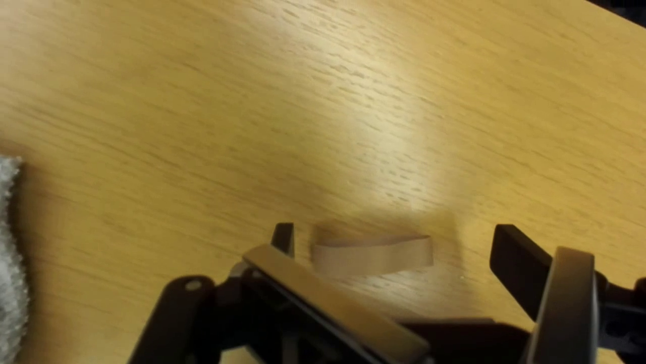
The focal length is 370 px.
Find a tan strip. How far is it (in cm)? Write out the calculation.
Location: (389, 254)
Opposite edges: (312, 260), (432, 252)
Apparent size = √((432 - 312)² + (260 - 252)²) = 120 px
Real size ≈ 5.5 cm
Distance = focal length · real size / apparent size = 370 · 5.5 / 120 = 17.0 cm
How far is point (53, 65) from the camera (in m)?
0.157
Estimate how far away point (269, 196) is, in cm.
17.2
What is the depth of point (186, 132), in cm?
16.6
